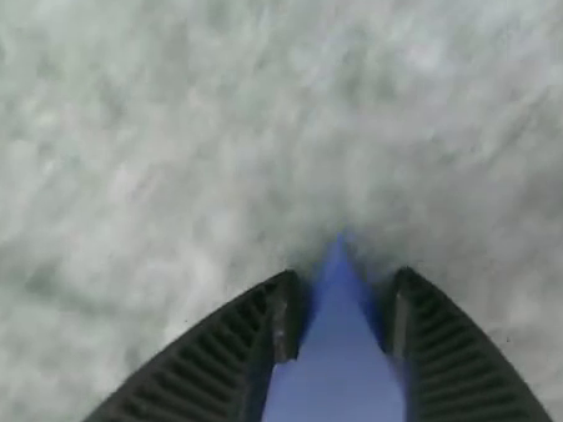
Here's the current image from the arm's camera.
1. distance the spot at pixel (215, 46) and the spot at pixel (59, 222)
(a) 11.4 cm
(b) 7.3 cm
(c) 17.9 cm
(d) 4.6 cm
(d)
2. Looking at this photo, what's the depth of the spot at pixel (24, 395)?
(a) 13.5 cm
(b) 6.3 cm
(a)
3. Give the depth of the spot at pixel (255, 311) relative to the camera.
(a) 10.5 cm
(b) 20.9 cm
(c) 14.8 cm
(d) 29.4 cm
(a)
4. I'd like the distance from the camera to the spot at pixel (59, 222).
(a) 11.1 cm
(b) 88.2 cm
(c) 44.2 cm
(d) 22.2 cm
(a)
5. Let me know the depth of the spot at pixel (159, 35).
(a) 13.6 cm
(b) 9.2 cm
(b)
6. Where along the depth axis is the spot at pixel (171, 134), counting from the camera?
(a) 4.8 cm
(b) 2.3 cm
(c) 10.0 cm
(c)
